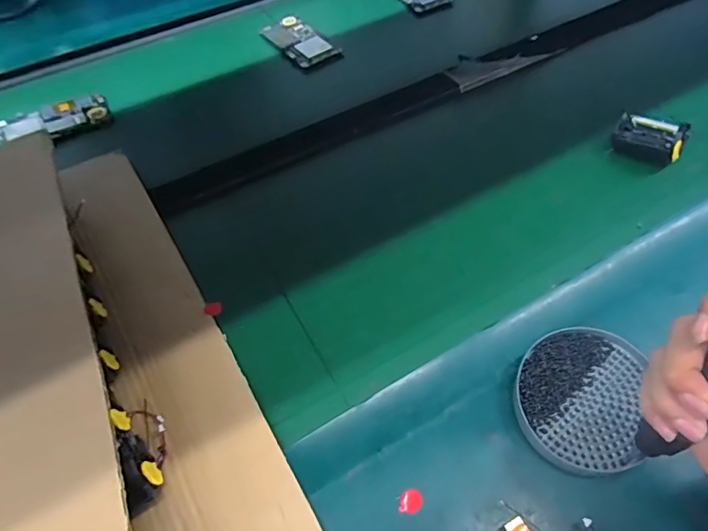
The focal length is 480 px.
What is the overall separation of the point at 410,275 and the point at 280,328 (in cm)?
13.4

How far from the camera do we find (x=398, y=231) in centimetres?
50.6

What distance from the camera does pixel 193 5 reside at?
1021 mm

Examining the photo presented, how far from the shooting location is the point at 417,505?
325 millimetres

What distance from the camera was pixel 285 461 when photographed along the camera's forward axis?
0.358 metres

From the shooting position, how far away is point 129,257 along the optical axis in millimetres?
497

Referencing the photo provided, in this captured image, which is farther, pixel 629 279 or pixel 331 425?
pixel 629 279

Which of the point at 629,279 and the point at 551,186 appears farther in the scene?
the point at 551,186

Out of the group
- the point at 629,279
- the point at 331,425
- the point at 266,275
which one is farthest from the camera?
the point at 266,275

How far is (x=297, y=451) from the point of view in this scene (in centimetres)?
36.1

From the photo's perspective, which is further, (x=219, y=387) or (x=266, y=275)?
(x=266, y=275)

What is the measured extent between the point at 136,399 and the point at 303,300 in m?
0.157

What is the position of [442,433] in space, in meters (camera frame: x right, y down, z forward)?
(0.069, 0.131, 0.352)

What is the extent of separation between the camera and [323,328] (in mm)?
435

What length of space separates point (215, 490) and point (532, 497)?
0.231 m

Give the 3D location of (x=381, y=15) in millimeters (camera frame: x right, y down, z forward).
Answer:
(51, -390, 798)

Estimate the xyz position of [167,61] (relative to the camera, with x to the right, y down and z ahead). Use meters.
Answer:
(-0.248, -0.275, 0.732)

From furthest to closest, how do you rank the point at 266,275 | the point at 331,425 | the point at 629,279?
1. the point at 266,275
2. the point at 629,279
3. the point at 331,425

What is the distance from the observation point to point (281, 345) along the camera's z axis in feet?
1.403

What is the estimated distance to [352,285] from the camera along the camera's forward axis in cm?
46.8

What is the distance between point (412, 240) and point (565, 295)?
166mm

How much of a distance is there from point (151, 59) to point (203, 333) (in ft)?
1.546

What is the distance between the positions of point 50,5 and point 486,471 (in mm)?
975
